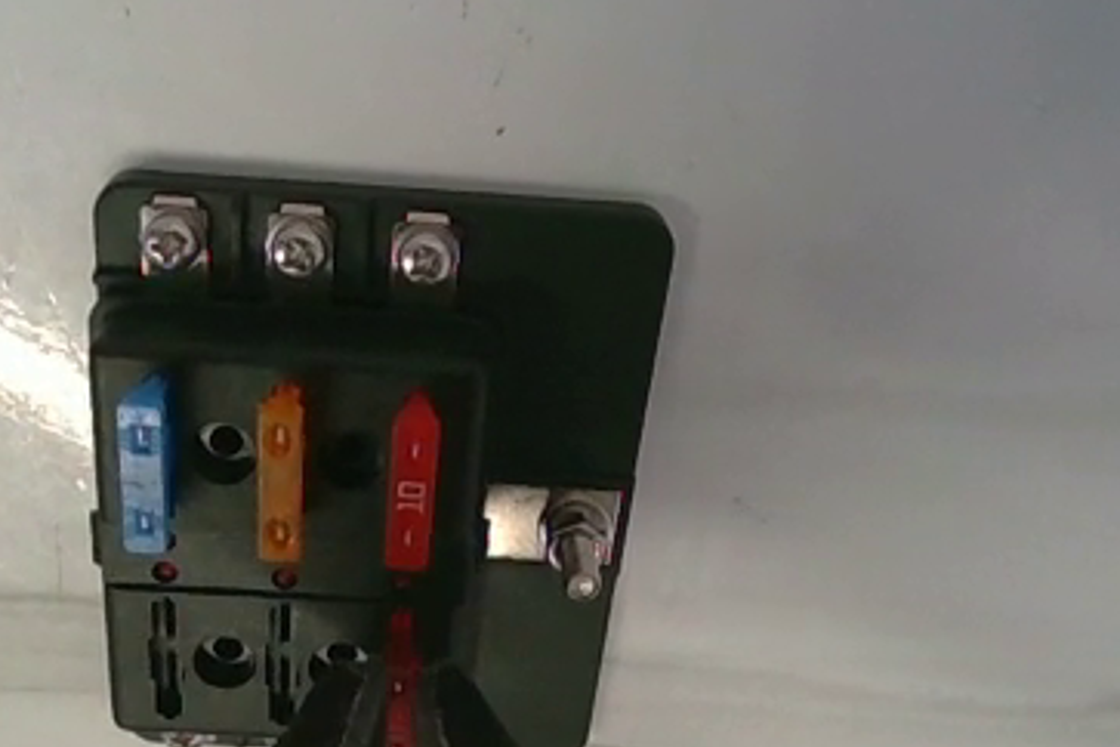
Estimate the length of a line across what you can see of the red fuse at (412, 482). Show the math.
Actual span ~ 2.3 cm
Endpoints: (406, 573), (419, 394)
Span in the image = sqrt((419 - 406)**2 + (573 - 394)**2) = 179 px
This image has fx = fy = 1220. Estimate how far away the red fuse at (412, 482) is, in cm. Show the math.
Depth = focal length * actual span / span in the image = 1220 * 2.3 / 179 = 15.7 cm
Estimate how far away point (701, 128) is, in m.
0.14
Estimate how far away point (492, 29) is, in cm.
13.8
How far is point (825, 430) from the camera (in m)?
0.16
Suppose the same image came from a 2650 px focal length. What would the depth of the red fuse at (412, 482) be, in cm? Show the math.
Depth = focal length * actual span / span in the image = 2650 * 2.3 / 179 = 34.1 cm
